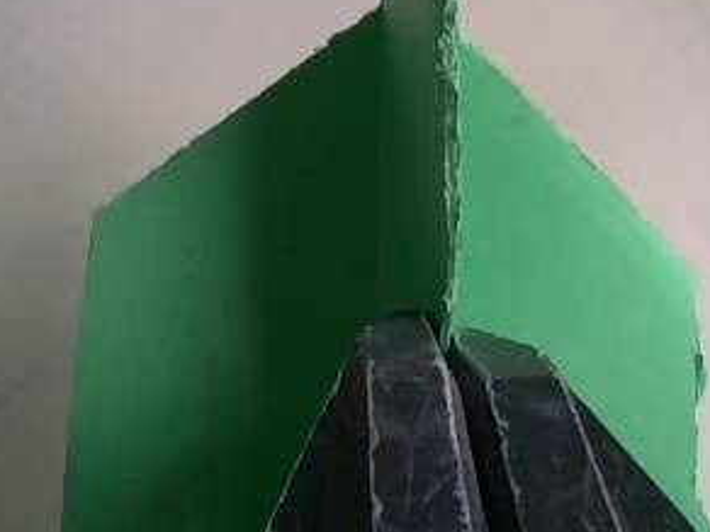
how far apart the point at (x=674, y=365) and the point at (x=195, y=334)
In millimeters, please. Roughly is fine. Return JSON. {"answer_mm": 91}
how far apart the point at (x=290, y=241) and the point at (x=645, y=176)
In millimeters, please. Roughly is fine. Return JSON. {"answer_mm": 99}
how far apart the point at (x=419, y=496) and the point at (x=86, y=489)
In millimeters, please. Roughly is fine. Return JSON. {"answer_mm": 82}
how far away is the point at (x=419, y=496) from the camera in this shot
In millimeters, please. Roughly is fine. Return JSON. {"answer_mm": 65}
Find the distance between the point at (x=339, y=394) and the camera. In millimeters, please. Roughly is fine. Return JSON. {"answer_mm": 77}
Out of the point at (x=645, y=176) and the point at (x=195, y=334), which is closer in? Return JSON. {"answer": "point at (x=195, y=334)"}
The point at (x=86, y=489) is how far from the camera? In millimeters, please. Roughly is fine. Return JSON. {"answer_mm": 134}
